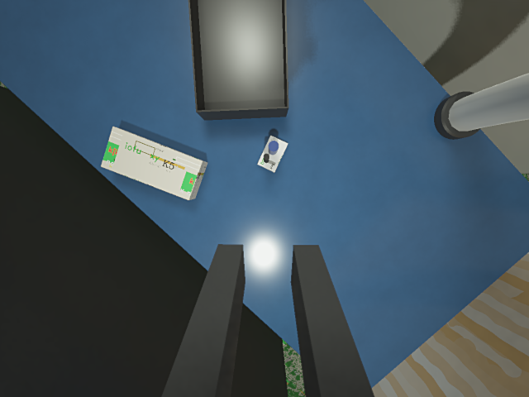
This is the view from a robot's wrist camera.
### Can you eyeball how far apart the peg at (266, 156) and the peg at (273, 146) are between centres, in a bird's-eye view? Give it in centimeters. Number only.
2.5

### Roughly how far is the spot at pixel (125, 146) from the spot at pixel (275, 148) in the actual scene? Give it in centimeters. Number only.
29.6

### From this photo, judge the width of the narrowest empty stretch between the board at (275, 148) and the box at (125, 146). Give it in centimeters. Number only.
10.7

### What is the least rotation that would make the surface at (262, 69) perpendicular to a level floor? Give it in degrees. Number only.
90

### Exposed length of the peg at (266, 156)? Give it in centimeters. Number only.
6.8

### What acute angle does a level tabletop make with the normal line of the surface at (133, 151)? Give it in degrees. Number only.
90

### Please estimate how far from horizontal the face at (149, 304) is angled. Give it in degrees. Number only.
90

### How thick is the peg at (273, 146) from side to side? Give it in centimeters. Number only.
2.0

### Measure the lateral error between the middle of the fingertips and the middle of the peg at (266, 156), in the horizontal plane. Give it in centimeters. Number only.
7.7

